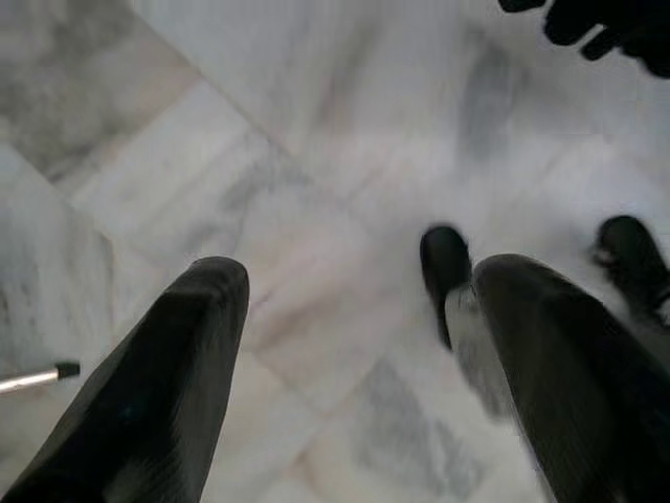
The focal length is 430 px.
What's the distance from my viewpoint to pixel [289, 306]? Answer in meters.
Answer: Estimated at 0.671 m.
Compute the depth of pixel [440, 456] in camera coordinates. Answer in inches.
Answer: Estimated at 25.9 in.
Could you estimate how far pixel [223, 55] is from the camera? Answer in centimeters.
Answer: Approximately 65.5 cm.
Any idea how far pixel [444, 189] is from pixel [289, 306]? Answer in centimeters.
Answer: That's roughly 29.5 cm.
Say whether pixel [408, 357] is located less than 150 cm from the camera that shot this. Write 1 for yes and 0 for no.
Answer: 1
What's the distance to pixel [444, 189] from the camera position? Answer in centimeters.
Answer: Roughly 62.6 cm.
